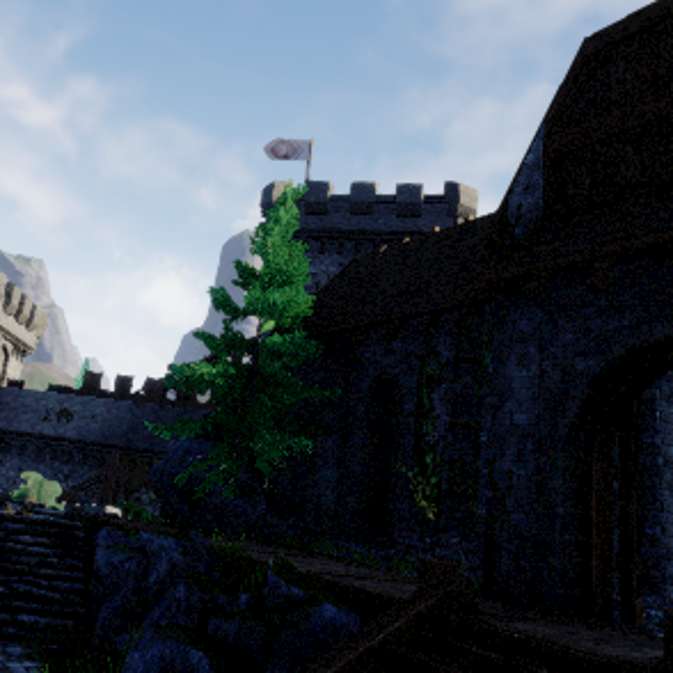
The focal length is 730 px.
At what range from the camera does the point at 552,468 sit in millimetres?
11469

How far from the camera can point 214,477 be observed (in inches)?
701

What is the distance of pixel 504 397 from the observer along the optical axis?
40.6 ft

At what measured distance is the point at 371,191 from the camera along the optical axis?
132 ft

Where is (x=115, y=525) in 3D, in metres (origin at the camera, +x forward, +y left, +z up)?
(16.46, 5.10, -4.27)

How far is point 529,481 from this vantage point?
11669 mm

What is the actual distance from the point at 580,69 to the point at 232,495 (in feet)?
39.1

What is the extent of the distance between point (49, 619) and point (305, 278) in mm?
10340

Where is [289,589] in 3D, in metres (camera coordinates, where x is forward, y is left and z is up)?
(9.63, 0.67, -3.20)

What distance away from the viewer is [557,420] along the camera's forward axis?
11566 millimetres

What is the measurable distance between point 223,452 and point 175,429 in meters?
1.36

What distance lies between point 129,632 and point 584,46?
11980 millimetres

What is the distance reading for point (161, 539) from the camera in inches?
478

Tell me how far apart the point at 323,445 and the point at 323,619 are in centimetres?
1176

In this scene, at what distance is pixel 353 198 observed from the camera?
40.3 m

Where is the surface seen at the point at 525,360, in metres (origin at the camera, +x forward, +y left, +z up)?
(12.20, -2.88, -0.33)

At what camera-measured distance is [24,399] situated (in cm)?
4224

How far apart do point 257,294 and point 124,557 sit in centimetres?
765
